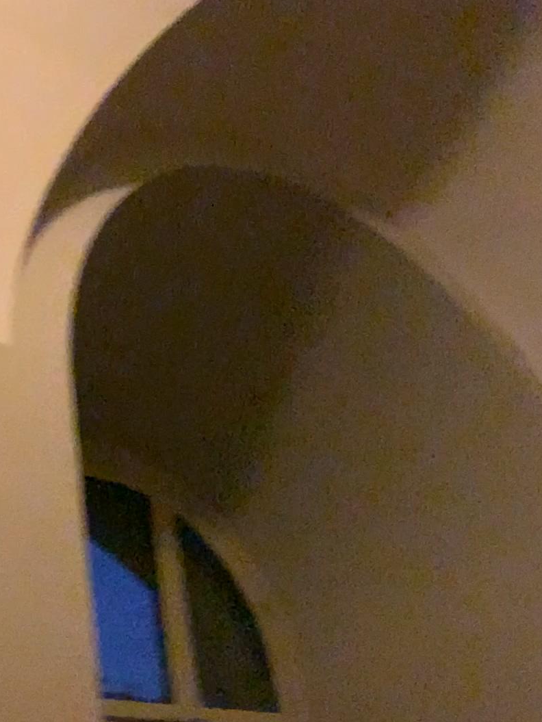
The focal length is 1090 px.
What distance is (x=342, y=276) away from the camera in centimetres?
403

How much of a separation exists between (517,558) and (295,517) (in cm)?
94

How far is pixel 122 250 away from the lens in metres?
3.51

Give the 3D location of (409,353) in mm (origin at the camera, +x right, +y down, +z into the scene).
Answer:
(528, -28, 4180)

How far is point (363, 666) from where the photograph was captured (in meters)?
4.27

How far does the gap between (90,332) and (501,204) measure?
1.56 meters

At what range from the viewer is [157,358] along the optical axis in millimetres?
4125

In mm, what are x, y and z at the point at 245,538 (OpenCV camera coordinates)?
(-110, 749, 4599)

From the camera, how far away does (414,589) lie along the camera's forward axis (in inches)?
167

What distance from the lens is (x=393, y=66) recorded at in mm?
3610

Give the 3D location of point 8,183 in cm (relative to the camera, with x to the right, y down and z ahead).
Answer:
(-60, -41, 251)

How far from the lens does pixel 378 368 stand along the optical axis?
13.8ft

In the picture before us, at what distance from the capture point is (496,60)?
12.1 ft

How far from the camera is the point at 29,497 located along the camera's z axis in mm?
2164
